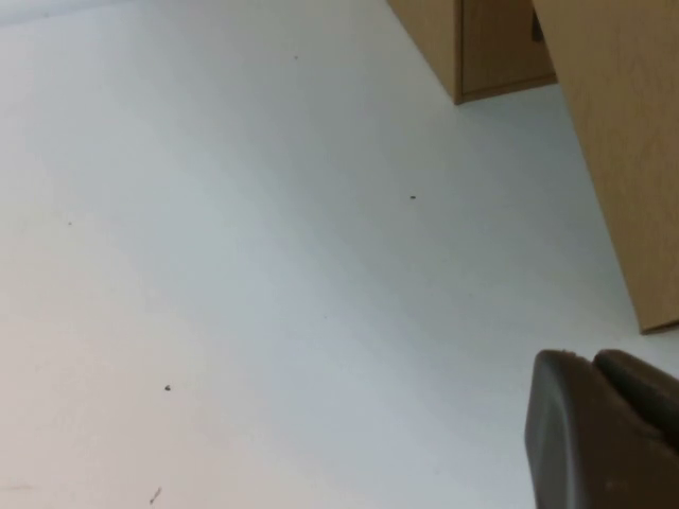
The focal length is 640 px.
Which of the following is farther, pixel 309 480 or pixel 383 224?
pixel 383 224

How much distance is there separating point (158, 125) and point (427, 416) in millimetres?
276

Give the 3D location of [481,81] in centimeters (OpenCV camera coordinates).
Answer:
(8.4, -10.9, 39.3)

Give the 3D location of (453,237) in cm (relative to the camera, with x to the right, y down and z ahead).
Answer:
(5.4, -1.2, 30.9)

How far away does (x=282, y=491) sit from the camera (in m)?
0.226

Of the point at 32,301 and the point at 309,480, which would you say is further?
the point at 32,301

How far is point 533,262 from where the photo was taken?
0.290m

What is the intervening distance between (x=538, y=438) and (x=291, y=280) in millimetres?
200

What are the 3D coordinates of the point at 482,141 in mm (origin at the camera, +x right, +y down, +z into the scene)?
(79, -67, 364)

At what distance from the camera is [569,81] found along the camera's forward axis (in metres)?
0.271

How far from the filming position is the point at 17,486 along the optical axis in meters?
0.242

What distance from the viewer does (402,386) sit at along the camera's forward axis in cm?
25.2

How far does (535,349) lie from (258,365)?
0.368 feet

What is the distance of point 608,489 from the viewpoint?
0.073m

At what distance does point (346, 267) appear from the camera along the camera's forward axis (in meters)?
0.303

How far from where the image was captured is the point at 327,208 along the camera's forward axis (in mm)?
337

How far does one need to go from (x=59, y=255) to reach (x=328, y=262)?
0.466 feet

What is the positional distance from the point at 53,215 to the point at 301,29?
24.6 centimetres

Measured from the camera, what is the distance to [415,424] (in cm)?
24.0

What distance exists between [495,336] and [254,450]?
0.347 feet

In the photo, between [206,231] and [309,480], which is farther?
[206,231]
